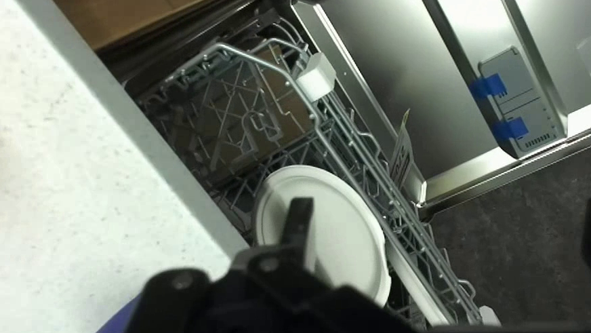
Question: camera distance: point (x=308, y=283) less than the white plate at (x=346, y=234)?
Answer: yes

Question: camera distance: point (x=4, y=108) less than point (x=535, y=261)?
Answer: yes

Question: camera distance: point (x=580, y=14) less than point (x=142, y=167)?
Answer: no

